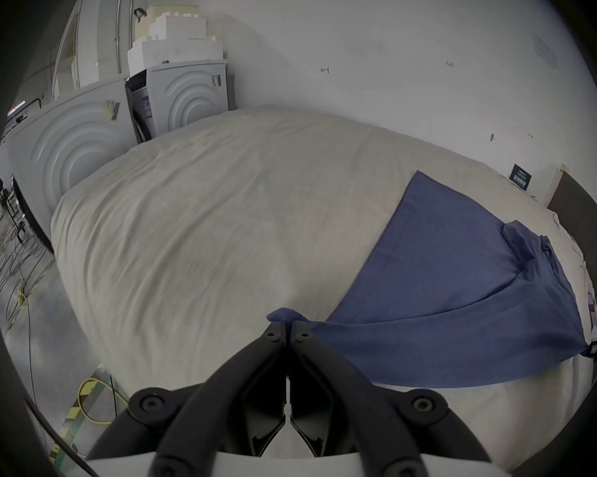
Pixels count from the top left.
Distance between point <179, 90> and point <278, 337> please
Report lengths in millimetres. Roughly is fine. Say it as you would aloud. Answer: one thousand one hundred nineteen millimetres
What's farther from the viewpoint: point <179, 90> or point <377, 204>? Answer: point <179, 90>
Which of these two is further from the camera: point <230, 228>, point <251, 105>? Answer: point <251, 105>
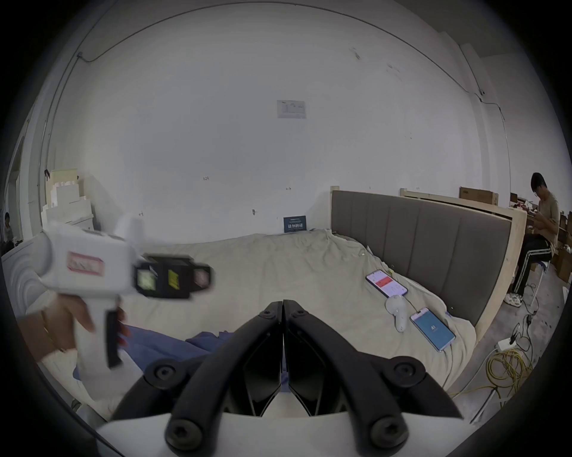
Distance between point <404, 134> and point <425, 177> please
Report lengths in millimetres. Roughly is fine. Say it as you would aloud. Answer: five hundred sixty millimetres
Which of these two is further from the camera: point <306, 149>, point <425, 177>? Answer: point <425, 177>
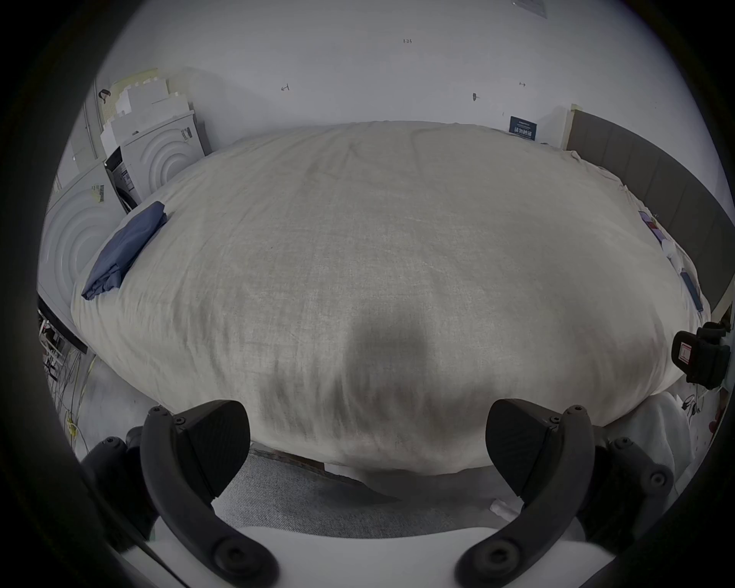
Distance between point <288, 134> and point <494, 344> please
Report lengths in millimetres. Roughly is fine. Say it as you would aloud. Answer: one thousand two millimetres
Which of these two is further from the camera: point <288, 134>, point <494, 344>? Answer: point <288, 134>
